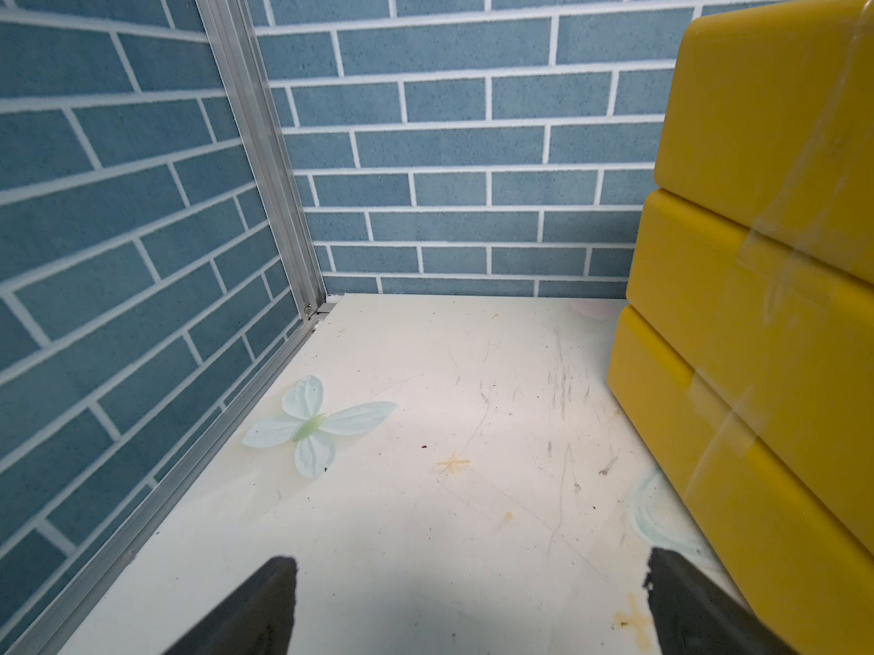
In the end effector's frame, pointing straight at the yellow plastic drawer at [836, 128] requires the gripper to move up.
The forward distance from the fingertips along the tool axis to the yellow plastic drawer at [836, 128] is 7.9 centimeters.
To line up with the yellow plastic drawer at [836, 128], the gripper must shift right.
